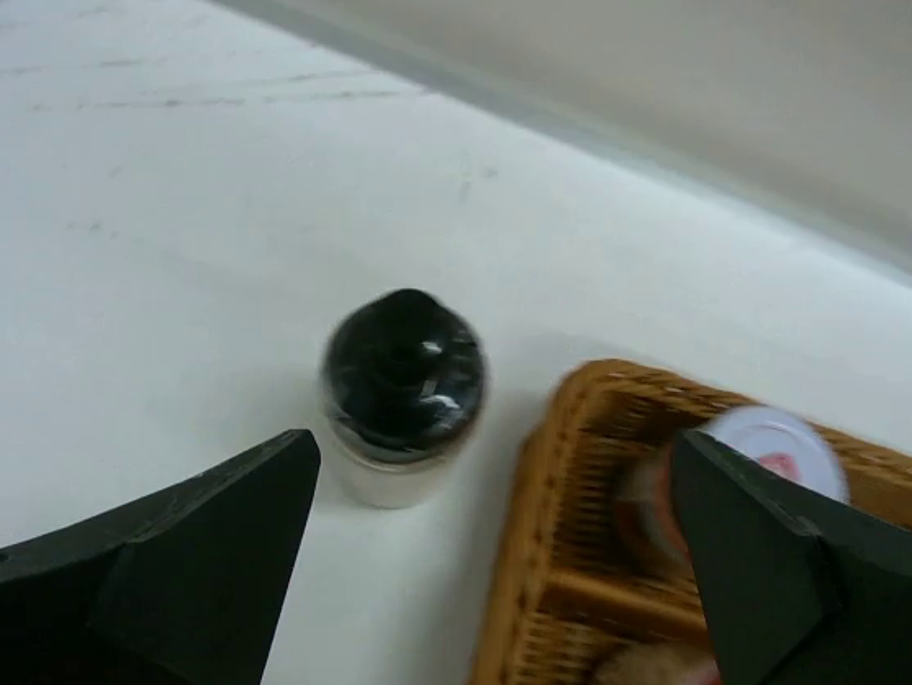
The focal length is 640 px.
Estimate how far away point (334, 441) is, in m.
0.232
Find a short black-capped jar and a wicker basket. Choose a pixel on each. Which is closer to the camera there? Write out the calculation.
Short black-capped jar: at (401, 369), depth ≈ 19.9 cm
Wicker basket: at (568, 602), depth ≈ 27.0 cm
Comparison: 19.9 < 27.0
Answer: short black-capped jar
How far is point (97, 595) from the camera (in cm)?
7.5
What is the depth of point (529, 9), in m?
0.378
